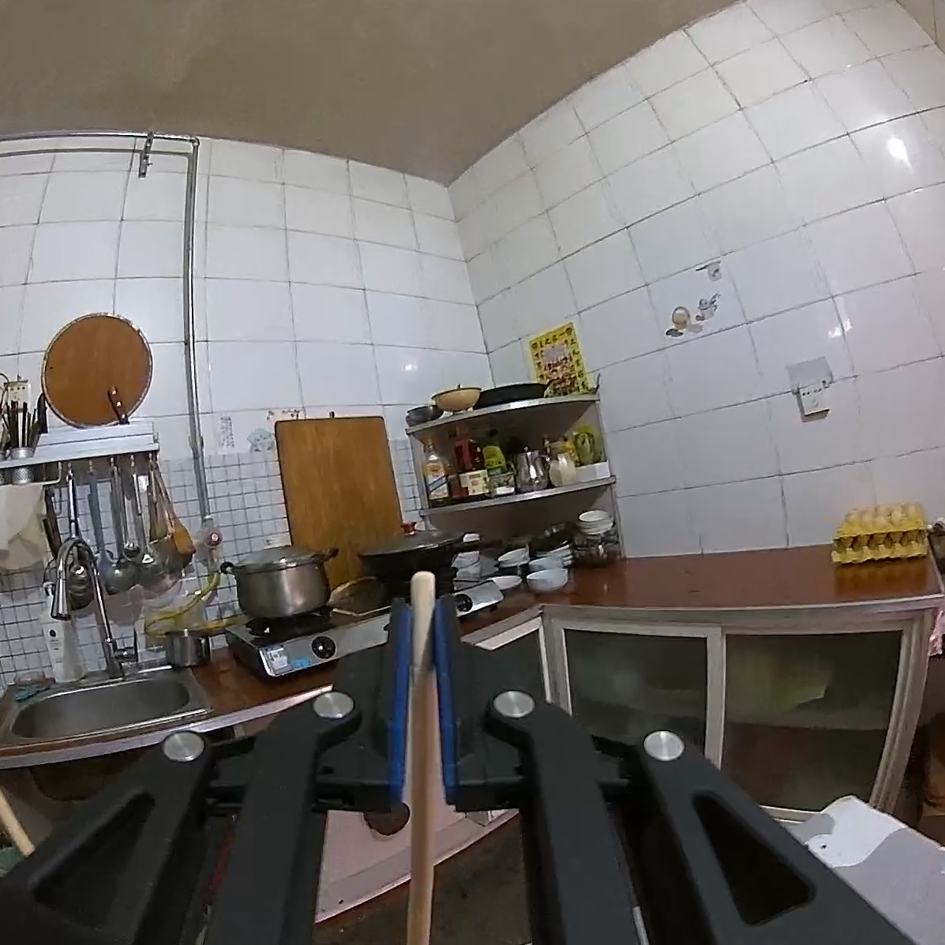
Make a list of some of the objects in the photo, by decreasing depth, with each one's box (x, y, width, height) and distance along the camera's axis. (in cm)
1. wooden cutting board: [275, 417, 128, 170]; 167.4 cm
2. white bowl: [527, 568, 41, 25]; 146.2 cm
3. round wooden board: [42, 314, 110, 113]; 121.9 cm
4. small metal saucepan: [164, 629, 46, 39]; 118.6 cm
5. silver cooking pot: [220, 546, 118, 73]; 114.2 cm
6. silver faucet: [51, 468, 86, 211]; 107.9 cm
7. gas stove: [226, 582, 276, 97]; 99.7 cm

